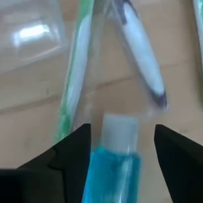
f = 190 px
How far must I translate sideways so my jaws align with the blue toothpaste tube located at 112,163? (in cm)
0.7 centimeters left.
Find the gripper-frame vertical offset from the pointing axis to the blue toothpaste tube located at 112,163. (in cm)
1.7 centimeters down.
